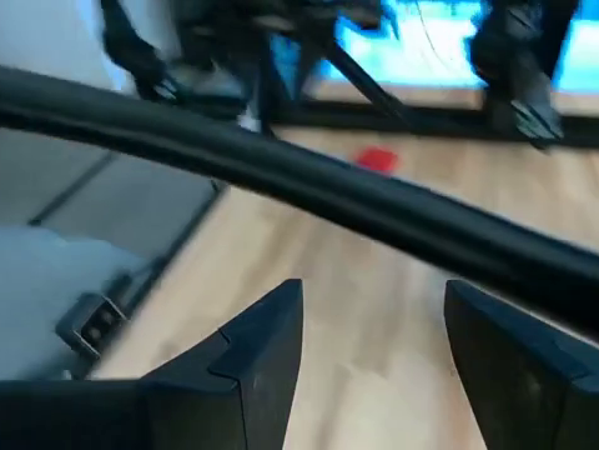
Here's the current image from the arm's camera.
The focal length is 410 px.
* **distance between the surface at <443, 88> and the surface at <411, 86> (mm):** 56
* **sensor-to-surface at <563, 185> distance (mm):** 489
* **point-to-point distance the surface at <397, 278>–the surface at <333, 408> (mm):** 153
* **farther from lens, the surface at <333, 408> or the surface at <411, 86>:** surface at <411, 86>
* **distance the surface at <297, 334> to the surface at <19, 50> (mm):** 3410
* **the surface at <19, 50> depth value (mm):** 2762
